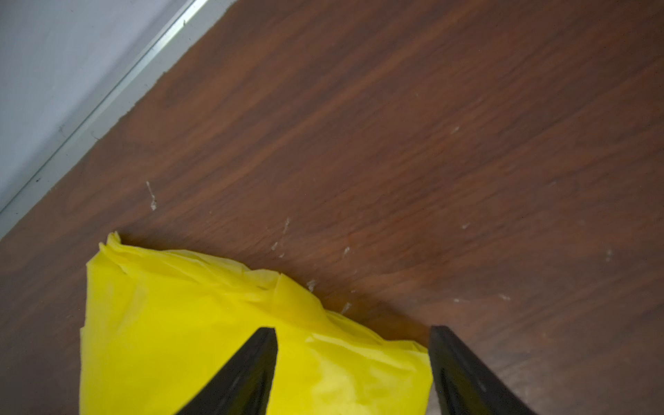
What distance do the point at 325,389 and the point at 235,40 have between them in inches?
7.64

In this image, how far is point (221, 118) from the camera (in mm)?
149

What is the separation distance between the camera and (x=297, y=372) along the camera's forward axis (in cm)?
12.1

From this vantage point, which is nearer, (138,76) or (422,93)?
(422,93)

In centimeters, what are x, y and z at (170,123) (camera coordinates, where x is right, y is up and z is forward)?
(-11.6, 5.5, 16.0)

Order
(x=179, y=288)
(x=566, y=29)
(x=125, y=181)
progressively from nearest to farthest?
(x=566, y=29)
(x=179, y=288)
(x=125, y=181)

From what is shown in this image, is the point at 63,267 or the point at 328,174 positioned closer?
the point at 328,174

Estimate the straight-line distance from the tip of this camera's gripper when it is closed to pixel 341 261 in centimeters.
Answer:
4.2

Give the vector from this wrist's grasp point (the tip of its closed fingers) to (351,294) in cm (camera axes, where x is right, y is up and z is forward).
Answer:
(0.2, 0.7, 3.3)

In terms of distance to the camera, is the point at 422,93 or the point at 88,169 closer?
the point at 422,93

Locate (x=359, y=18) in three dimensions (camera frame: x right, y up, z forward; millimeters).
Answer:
(12, 95, 125)

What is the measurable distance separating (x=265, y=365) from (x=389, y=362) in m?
0.062

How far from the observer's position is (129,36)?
0.145 meters

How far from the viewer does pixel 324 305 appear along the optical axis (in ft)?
0.434

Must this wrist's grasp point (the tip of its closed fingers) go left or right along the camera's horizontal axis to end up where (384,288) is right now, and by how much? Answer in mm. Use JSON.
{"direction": "right", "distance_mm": 19}

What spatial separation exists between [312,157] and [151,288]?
133mm

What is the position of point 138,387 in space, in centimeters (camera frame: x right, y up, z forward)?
(-13.5, -11.2, 15.6)

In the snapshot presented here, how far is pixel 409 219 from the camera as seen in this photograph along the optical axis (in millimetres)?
119

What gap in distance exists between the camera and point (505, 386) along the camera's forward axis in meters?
0.064

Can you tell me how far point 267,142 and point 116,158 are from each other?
130mm

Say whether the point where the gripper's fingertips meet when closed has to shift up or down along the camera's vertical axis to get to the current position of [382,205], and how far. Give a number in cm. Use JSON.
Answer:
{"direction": "up", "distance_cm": 5.3}

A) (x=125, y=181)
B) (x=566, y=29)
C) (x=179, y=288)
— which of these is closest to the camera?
(x=566, y=29)

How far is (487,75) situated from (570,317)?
0.108 m

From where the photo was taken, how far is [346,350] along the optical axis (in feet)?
0.382

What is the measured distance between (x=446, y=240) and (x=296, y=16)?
0.143 m

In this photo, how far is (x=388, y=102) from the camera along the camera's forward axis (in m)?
0.121

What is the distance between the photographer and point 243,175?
145mm
